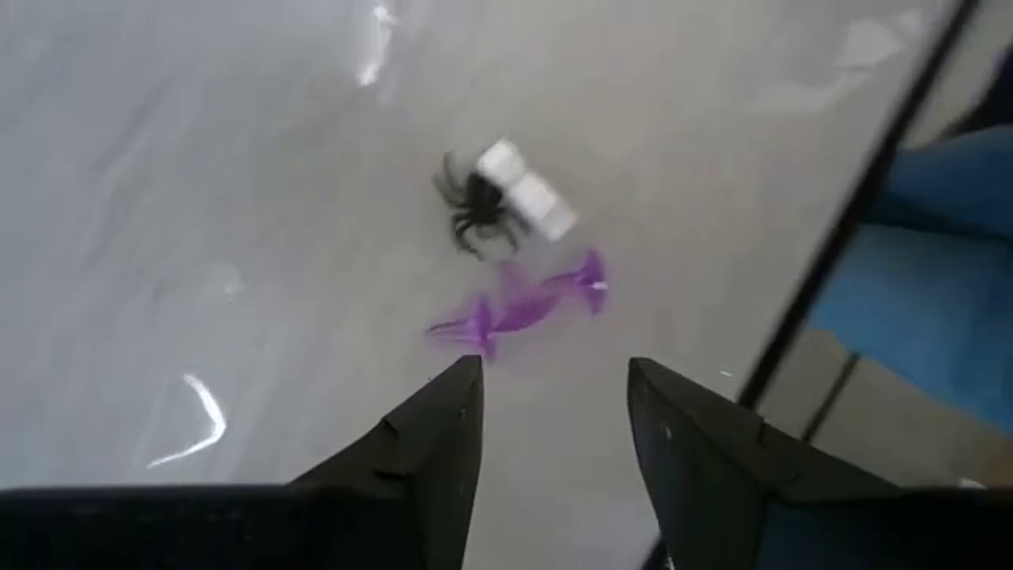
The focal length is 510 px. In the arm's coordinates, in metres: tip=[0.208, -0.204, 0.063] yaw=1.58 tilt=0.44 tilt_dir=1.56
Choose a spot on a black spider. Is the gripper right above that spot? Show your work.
Black spider: pixel (475, 206)
Spot straight below the gripper: (453, 284)
Offset right in the picture ≈ 0.007 m
Offset up in the picture ≈ 0.026 m
Picture right, in the arm's axes = (cos(yaw), sin(yaw)) = (cos(1.58), sin(1.58)) = (-0.009, 1.000)
Picture up, in the arm's axes = (-sin(yaw), cos(yaw)) = (-1.000, -0.009)
Move = offset right × picture right + offset up × picture up = 0.007 × (-0.009, 1.000) + 0.026 × (-1.000, -0.009) = (-0.026, 0.007) m
Goal = tip + move = (0.208, -0.204) + (-0.026, 0.007) = (0.182, -0.197) m
Length of the move = √((-0.026)² + 0.007²) = 0.027 m
Lined up (within 0.02 m)? 0.027 ≥ 0.02, so no
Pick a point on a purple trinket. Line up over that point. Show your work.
Purple trinket: pixel (519, 307)
Spot straight below the gripper: (453, 284)
Offset right in the picture ≈ 0.023 m
Offset up in the picture ≈ -0.012 m
Picture right, in the arm's axes = (cos(yaw), sin(yaw)) = (cos(1.58), sin(1.58)) = (-0.009, 1.000)
Picture up, in the arm's axes = (-sin(yaw), cos(yaw)) = (-1.000, -0.009)
Move = offset right × picture right + offset up × picture up = 0.023 × (-0.009, 1.000) + (-0.012) × (-1.000, -0.009) = (0.012, 0.023) m
Goal = tip + move = (0.208, -0.204) + (0.012, 0.023) = (0.220, -0.181) m
Length of the move = √(0.012² + 0.023²) = 0.026 m
Lined up already (within 0.02 m)? 0.026 ≥ 0.02, so no
